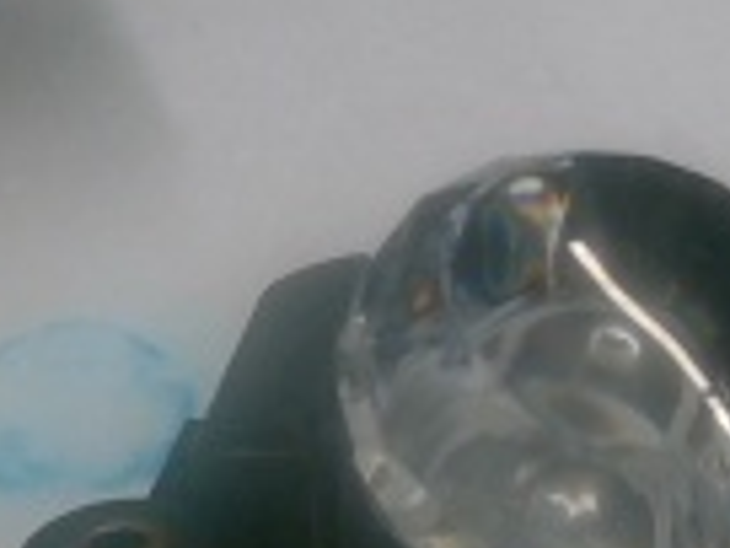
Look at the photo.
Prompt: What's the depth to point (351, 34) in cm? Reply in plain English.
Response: Roughly 34.4 centimetres.

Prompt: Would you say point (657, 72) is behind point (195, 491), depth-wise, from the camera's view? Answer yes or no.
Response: yes

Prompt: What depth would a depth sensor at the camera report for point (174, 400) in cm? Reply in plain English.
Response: Point (174, 400) sits about 25.6 centimetres away.

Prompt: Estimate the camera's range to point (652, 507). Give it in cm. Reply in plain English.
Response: Approximately 7.7 centimetres.

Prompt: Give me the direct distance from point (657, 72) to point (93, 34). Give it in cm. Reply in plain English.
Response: It comes to 16.2 centimetres.

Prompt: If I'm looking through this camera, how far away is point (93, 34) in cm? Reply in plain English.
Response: Depth: 33.7 centimetres.

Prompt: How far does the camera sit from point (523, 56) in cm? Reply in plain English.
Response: I'd estimate 34.2 centimetres.

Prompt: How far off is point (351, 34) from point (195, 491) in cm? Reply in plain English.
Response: About 27.8 centimetres, straight-line.

